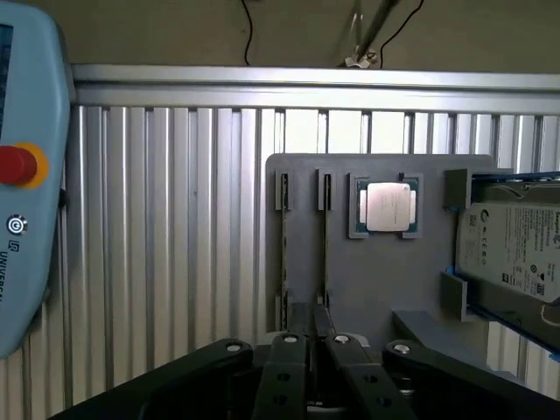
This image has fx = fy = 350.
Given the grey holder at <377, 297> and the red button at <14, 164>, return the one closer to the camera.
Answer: red button
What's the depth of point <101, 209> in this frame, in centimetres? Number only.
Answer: 32.1
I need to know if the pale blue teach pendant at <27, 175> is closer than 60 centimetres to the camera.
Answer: yes
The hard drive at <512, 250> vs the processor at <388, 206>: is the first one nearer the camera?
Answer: yes
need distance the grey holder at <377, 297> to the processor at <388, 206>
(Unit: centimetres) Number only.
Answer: 8.5
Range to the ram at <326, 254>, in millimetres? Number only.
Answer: 310
